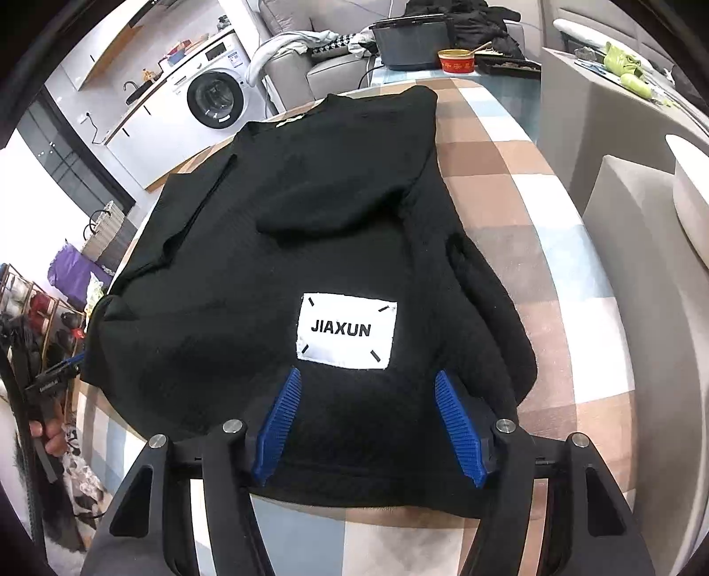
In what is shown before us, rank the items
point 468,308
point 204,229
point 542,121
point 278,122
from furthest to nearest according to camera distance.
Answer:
point 542,121 > point 278,122 > point 204,229 > point 468,308

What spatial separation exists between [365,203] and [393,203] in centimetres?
2.3

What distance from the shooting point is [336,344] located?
0.168 metres

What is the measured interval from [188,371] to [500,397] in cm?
21.8

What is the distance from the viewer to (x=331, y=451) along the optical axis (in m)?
0.142

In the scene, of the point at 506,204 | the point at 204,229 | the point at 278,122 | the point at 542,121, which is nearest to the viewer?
the point at 506,204

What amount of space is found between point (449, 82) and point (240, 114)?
1.982 meters

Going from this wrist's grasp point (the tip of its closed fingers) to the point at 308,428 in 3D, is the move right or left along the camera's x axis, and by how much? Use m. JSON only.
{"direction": "left", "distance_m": 0.034}

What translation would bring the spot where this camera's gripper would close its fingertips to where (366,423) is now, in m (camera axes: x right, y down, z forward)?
(0.000, 0.028, 0.013)

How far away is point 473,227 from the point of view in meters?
0.201

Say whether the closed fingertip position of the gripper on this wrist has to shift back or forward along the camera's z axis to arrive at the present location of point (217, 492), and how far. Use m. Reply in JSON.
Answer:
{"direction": "back", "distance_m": 0.083}

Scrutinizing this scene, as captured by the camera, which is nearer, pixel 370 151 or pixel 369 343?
pixel 369 343

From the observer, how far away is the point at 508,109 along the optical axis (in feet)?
2.204

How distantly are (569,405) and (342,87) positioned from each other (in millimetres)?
1860

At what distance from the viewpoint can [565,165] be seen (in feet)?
1.524

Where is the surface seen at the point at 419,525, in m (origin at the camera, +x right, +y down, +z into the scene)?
(0.031, 0.124, 0.116)

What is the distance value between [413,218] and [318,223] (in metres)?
0.081

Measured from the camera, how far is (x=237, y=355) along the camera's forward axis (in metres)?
0.181

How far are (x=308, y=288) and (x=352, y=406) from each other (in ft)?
0.297

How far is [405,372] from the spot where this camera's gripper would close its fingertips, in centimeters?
2.8

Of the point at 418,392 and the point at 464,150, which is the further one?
the point at 464,150

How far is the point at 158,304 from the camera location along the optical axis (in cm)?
25.6

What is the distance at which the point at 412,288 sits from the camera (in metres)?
0.170

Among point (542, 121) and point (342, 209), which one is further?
point (542, 121)

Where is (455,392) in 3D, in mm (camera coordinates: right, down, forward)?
(34, 32, 95)

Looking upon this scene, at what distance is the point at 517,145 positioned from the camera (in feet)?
0.773

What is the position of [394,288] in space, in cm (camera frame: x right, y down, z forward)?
(1.9, -1.3, 17.6)
